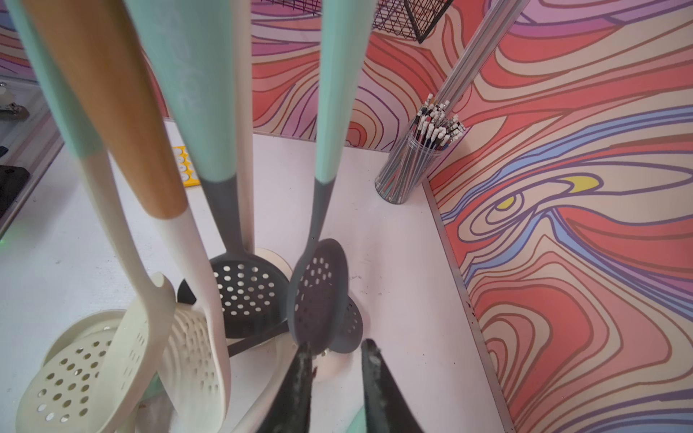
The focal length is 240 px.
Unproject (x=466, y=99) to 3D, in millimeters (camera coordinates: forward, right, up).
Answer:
(532, 290, 239)

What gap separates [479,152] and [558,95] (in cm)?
14.4

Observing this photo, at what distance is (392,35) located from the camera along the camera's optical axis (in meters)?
0.461

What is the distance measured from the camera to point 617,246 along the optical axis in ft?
0.972

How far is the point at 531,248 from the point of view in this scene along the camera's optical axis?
0.388 m

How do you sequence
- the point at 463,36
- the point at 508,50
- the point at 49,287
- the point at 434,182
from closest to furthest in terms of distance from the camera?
the point at 49,287 → the point at 508,50 → the point at 463,36 → the point at 434,182

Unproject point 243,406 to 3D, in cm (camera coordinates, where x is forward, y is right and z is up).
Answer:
(30.2, -11.4, -22.2)

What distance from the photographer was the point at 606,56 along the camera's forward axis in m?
0.315

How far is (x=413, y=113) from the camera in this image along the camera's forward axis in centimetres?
60.1

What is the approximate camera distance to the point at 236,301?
0.247 metres

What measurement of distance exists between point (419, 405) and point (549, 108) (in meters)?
0.465

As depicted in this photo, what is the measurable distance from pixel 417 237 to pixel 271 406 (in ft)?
1.586

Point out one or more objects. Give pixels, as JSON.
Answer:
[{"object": "dark grey skimmer", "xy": [319, 296]}]

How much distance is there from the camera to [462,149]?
1.753 ft

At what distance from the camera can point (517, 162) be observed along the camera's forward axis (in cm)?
41.9

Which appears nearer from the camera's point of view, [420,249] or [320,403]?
[320,403]

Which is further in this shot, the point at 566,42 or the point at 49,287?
the point at 566,42

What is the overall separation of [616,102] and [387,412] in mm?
456
